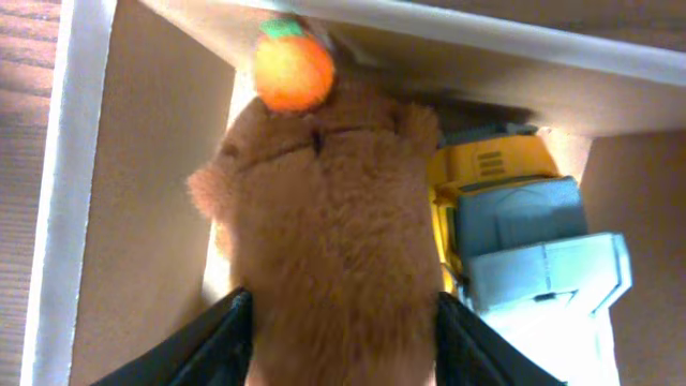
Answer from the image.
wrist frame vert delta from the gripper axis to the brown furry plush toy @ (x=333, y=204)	1.3 inches up.
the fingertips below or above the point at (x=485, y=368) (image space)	Above.
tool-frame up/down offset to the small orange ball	2.5 inches up.
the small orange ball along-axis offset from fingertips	0.7 inches.
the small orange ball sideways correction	0.4 inches to the left.
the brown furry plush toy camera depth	3.3 inches.
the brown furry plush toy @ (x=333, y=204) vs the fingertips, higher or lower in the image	Higher.
